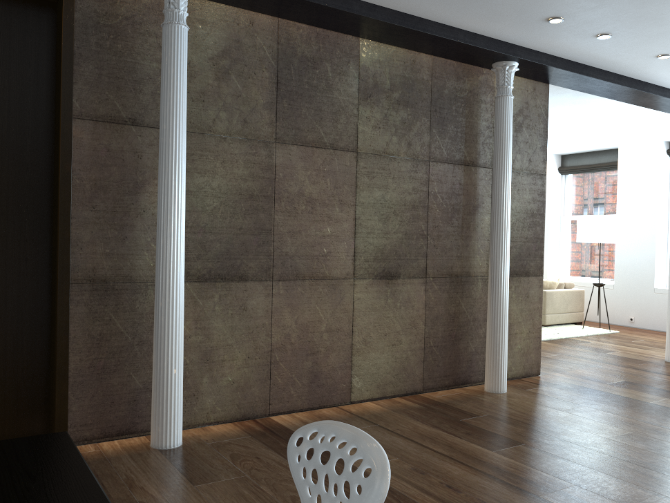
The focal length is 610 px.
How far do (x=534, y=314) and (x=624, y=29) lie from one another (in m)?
2.70

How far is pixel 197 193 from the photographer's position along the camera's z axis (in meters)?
4.15

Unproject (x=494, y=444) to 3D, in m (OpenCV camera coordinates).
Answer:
(1.04, 1.26, 3.99)

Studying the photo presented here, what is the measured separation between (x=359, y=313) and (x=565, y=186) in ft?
26.0

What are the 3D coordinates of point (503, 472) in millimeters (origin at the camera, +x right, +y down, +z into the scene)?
(964, 1268, 3503)

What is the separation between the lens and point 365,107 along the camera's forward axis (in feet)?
16.0

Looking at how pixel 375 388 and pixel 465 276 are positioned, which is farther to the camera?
pixel 465 276

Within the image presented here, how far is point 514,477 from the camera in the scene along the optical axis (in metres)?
3.43

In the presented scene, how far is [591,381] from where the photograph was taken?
5.90 meters

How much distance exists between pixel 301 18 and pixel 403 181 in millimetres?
1532

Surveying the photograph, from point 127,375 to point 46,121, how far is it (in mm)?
1681

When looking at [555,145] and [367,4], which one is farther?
[555,145]

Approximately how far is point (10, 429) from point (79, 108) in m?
2.02

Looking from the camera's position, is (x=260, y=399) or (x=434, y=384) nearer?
(x=260, y=399)

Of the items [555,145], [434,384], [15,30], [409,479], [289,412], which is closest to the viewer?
[409,479]

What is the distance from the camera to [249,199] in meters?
4.36

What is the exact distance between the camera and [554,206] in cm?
1137

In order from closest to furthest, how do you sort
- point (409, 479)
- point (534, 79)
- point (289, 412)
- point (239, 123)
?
point (409, 479), point (239, 123), point (289, 412), point (534, 79)

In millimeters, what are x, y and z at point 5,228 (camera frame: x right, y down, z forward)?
(-2007, -141, 3757)

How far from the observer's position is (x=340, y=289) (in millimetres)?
4799

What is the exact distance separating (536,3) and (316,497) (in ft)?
12.7

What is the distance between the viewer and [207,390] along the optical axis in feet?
13.9

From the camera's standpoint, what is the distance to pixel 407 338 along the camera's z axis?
17.0ft
